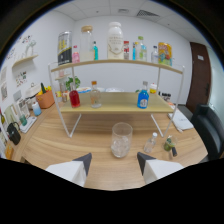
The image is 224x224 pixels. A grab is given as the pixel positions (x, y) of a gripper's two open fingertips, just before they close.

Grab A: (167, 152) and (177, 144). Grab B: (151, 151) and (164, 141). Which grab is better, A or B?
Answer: A

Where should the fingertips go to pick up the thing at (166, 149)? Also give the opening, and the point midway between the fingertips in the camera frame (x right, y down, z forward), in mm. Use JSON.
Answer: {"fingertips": [[162, 145], [176, 147]], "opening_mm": 78, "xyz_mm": [258, 152, 305]}

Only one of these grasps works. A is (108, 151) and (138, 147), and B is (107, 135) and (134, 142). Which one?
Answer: B

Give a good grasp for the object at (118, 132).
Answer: [[109, 134], [134, 136]]

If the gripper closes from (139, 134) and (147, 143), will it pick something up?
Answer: No

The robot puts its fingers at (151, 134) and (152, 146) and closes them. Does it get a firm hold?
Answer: Yes

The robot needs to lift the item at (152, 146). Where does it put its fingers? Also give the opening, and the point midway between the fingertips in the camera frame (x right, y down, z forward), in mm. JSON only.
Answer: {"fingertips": [[148, 136], [155, 144]], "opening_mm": 49, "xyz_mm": [150, 105, 293]}

